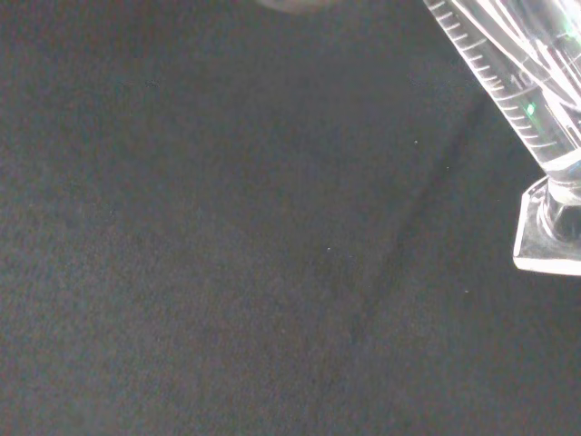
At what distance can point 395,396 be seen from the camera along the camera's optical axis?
0.893 ft

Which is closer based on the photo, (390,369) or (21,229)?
(21,229)

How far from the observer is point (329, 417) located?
10.54 inches

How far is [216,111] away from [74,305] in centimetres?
10.7

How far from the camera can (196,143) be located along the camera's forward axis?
0.828 ft

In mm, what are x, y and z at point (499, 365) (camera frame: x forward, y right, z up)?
(279, 103, -73)

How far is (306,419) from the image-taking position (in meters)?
0.266

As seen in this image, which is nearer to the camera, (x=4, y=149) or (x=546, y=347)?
(x=4, y=149)

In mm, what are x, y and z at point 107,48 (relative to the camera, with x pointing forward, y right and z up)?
(245, -81, 75)

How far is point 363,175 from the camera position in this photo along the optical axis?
26.5 centimetres

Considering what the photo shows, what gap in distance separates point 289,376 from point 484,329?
10.0cm

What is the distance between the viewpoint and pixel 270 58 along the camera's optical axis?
0.838 ft

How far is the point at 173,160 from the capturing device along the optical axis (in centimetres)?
25.1

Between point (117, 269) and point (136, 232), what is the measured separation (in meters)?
0.018

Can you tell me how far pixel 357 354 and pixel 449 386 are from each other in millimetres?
50

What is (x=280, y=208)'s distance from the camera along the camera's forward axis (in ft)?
0.851

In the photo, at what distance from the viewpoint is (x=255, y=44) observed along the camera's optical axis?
25.4cm

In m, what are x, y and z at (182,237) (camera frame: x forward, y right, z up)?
(0.253, -0.051, -0.009)

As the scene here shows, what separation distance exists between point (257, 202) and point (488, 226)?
115 millimetres

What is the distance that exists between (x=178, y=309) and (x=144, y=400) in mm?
44
